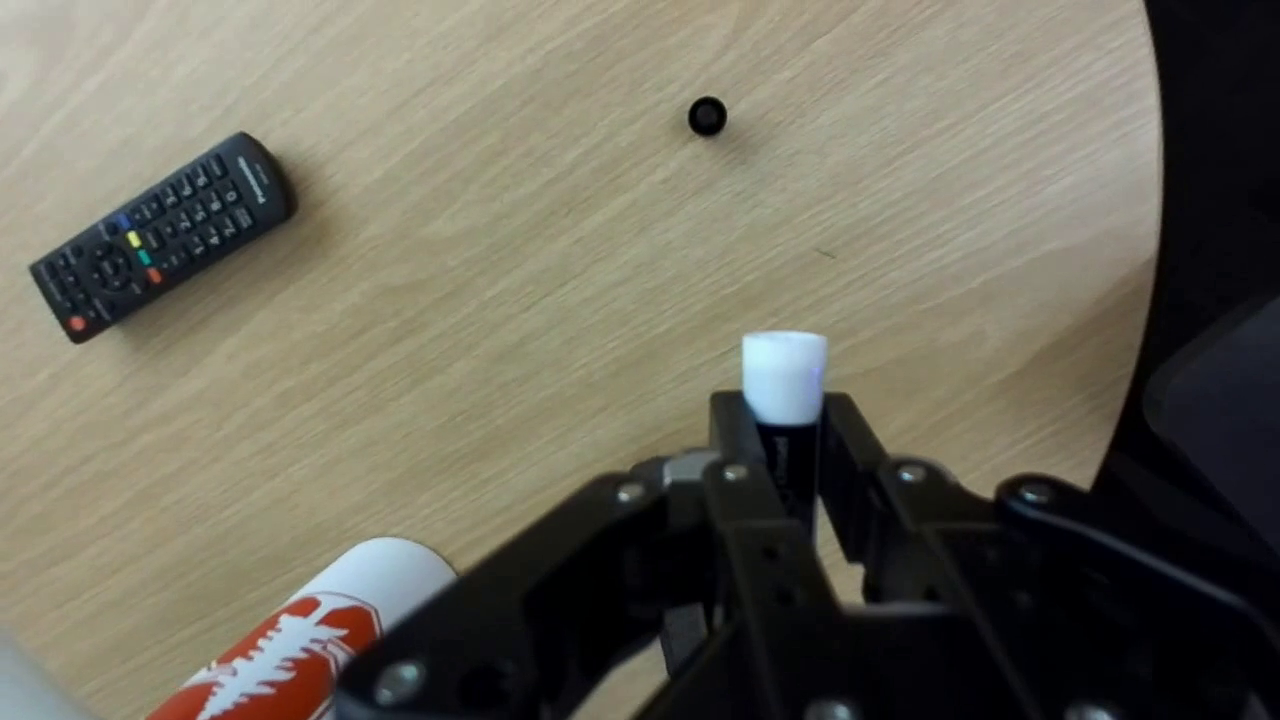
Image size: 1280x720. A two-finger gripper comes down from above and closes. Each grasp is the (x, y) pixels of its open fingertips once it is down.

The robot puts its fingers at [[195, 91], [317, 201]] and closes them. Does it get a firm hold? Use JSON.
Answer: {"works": false, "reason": "off_balance"}

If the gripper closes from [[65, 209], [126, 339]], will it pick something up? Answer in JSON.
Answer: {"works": false, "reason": "off_balance"}

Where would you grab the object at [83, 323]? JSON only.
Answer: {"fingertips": [[148, 181], [214, 295]]}

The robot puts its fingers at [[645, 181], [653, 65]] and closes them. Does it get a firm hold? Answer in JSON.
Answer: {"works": false, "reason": "misses"}

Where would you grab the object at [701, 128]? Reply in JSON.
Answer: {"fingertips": [[674, 140], [746, 102]]}

